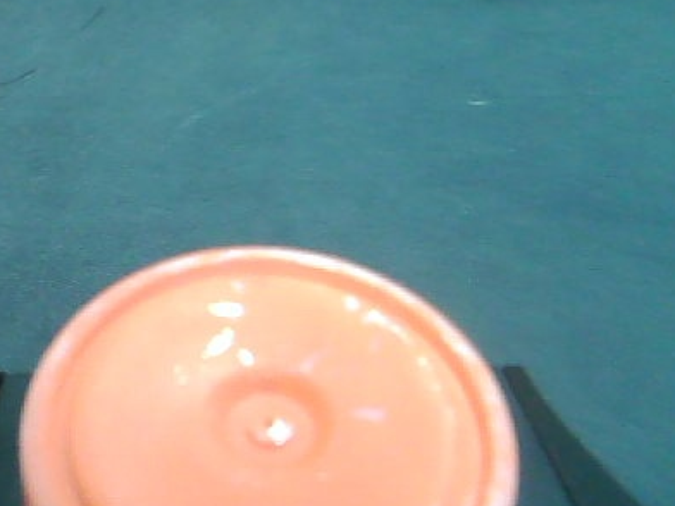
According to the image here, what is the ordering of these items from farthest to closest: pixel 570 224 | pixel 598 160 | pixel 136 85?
pixel 136 85 > pixel 598 160 > pixel 570 224

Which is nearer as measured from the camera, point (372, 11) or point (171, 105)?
point (171, 105)

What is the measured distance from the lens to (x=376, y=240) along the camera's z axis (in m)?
0.39

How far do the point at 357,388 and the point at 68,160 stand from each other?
361 mm

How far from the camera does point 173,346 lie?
0.09 meters

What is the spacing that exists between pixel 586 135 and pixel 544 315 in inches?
4.69

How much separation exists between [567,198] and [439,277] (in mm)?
79

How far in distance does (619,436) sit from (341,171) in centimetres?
16.8

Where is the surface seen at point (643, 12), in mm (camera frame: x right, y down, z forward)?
(176, -141, 514)

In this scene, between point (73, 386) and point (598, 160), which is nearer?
point (73, 386)

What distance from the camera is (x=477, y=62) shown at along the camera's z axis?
18.79 inches

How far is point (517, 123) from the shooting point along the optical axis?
0.45 metres

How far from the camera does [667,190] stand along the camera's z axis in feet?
1.37

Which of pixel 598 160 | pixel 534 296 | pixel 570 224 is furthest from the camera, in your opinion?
pixel 598 160

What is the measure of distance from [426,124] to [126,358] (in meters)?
0.37

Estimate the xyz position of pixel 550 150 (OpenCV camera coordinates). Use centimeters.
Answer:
(10.3, -5.1, 43.1)

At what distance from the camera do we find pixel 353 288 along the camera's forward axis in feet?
0.32

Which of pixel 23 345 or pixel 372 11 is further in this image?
pixel 372 11

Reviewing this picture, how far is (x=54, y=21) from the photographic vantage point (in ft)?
1.64

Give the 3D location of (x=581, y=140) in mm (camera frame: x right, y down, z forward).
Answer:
(120, -56, 437)

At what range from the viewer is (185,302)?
9.4cm

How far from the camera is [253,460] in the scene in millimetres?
83

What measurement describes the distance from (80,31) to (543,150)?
0.898ft
